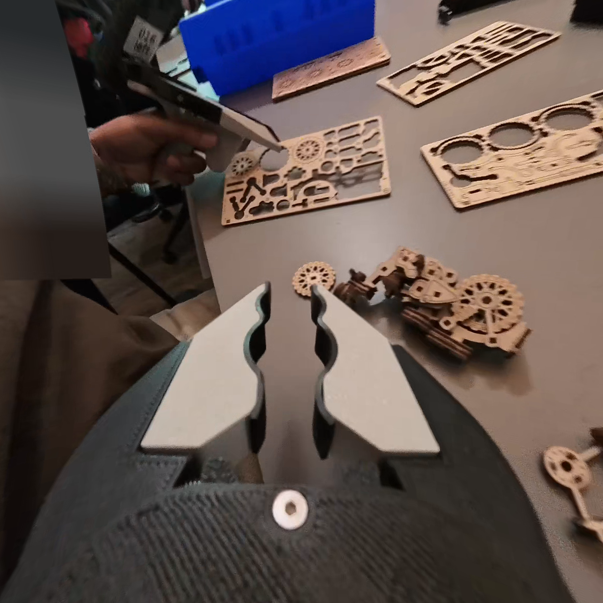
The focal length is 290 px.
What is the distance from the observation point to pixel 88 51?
716 millimetres

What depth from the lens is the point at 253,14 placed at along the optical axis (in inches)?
16.20

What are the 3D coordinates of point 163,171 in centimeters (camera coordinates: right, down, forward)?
(-15.4, -14.4, 31.9)

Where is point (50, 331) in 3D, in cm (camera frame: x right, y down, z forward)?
(-17.8, 2.2, 19.6)

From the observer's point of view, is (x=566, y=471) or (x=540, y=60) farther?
(x=540, y=60)

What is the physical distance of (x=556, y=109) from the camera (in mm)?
258

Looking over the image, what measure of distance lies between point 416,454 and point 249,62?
0.578 meters

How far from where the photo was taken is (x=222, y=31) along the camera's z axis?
42.5 centimetres

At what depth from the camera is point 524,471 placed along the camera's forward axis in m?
0.133

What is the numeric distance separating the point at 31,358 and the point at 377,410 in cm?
21.4

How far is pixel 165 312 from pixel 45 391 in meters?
0.241

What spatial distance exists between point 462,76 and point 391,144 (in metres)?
0.131

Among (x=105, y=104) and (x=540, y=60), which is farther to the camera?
(x=105, y=104)

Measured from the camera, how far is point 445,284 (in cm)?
16.3

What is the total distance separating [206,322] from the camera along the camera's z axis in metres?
0.344

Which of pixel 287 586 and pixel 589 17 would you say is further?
pixel 589 17

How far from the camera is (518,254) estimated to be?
0.196m

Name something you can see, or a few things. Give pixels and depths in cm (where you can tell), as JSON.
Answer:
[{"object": "sheet", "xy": [320, 176], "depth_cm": 30.2}, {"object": "loose wooden gear", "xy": [313, 278]}, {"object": "blue bin", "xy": [276, 32], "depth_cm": 43.1}, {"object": "partly built wooden model", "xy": [450, 313], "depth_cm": 16.7}]
